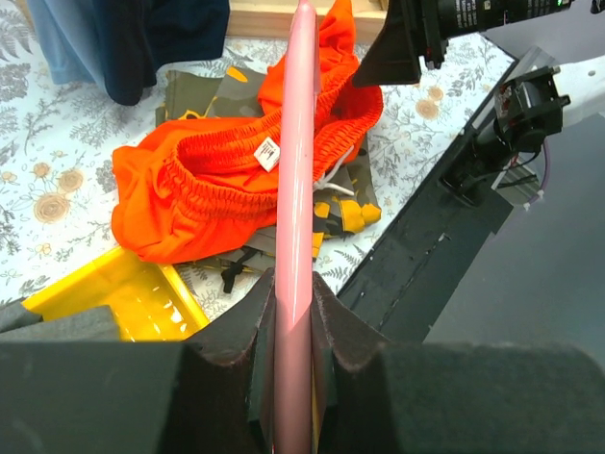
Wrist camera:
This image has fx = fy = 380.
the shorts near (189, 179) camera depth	0.35 metres.
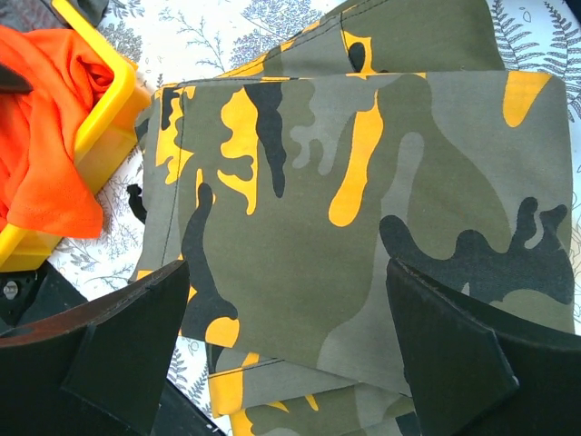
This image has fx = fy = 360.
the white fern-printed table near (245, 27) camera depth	0.31 metres.
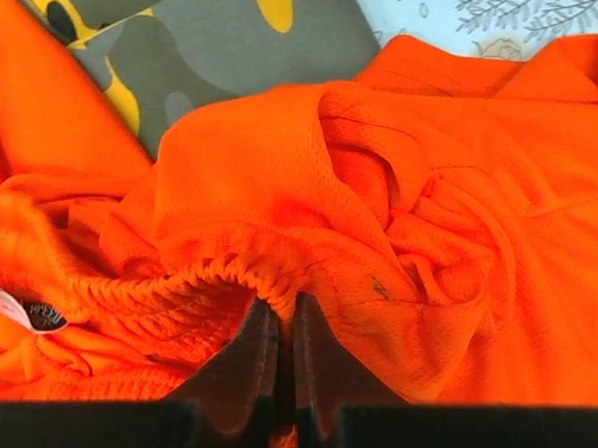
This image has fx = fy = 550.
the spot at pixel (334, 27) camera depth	0.23 metres.
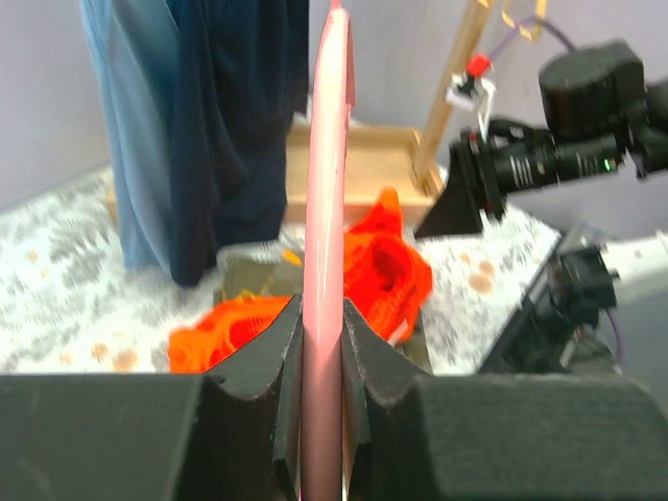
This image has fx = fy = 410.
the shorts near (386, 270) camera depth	0.52 metres.
